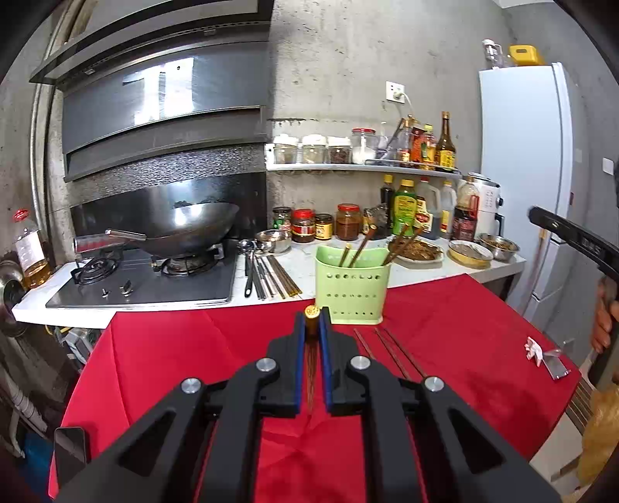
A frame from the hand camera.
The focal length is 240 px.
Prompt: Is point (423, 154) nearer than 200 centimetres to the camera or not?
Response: yes

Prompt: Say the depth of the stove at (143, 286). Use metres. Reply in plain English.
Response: The estimated depth of the stove at (143, 286) from the camera is 0.550 metres.

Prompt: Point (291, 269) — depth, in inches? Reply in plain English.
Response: In this image, the depth of point (291, 269) is roughly 27.1 inches.

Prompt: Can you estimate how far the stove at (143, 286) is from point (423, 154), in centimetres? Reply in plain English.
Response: Between point (423, 154) and the stove at (143, 286), the distance is 106.8 centimetres.

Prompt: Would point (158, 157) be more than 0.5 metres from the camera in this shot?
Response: yes

